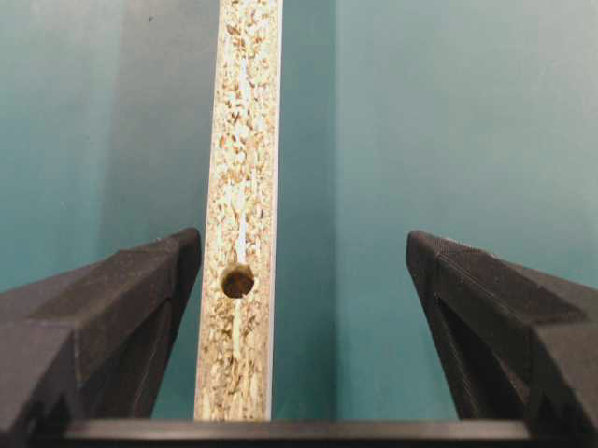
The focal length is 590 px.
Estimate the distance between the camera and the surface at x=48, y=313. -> About 8.4 centimeters from the camera.
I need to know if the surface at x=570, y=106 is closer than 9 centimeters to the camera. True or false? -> False.
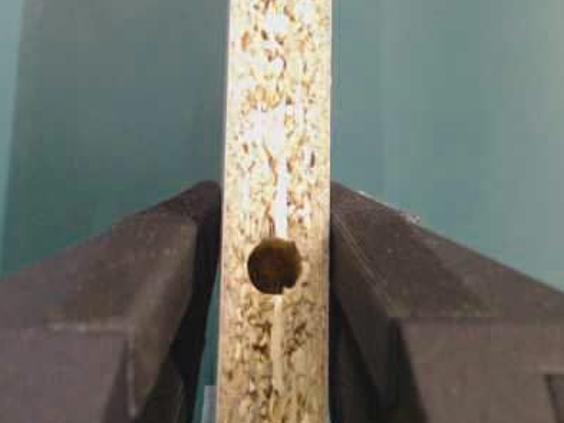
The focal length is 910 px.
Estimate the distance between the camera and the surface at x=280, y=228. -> About 12.7 centimeters from the camera.
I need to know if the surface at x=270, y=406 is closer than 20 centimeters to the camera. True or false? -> True.
